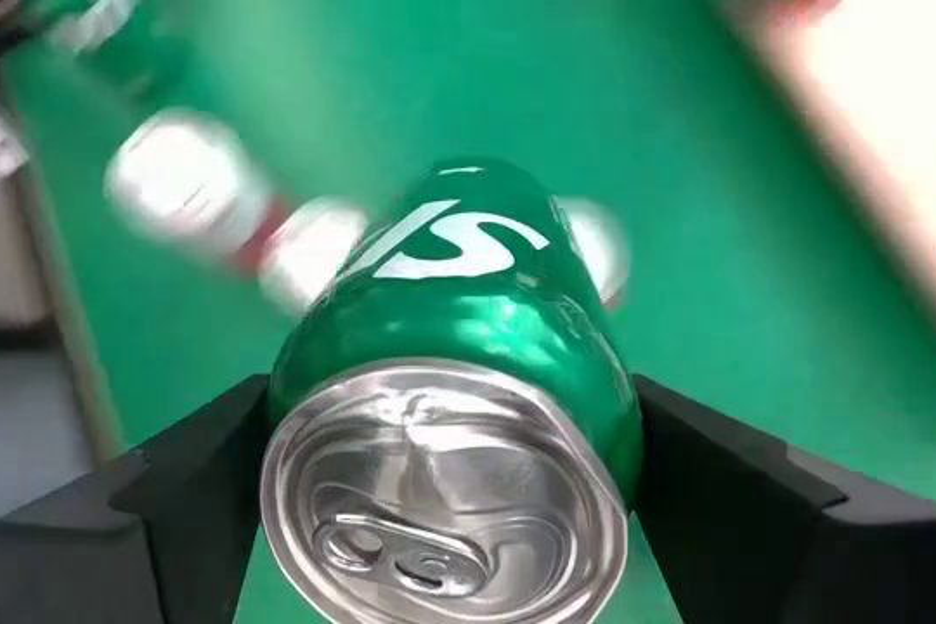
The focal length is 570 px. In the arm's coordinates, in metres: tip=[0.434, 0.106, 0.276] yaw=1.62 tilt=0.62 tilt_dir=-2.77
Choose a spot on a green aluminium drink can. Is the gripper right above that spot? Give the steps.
Green aluminium drink can: at (448, 375)
Going straight down, the gripper lands at: (455, 405)
Offset right in the picture ≈ 0.004 m
Offset up in the picture ≈ 0.002 m
Picture right, in the arm's axes = (cos(yaw), sin(yaw)) = (cos(1.62), sin(1.62)) = (-0.049, 0.999)
Picture up, in the arm's axes = (-sin(yaw), cos(yaw)) = (-0.999, -0.049)
Move = offset right * picture right + offset up * picture up = 0.004 * (-0.049, 0.999) + 0.002 * (-0.999, -0.049) = (-0.002, 0.004) m
New position = tip + move = (0.434, 0.106) + (-0.002, 0.004) = (0.432, 0.110) m
Distance to move = sqrt((-0.002)^2 + 0.004^2) = 0.004 m
Lined up (within 0.02 m)? 0.004 < 0.02, so yes
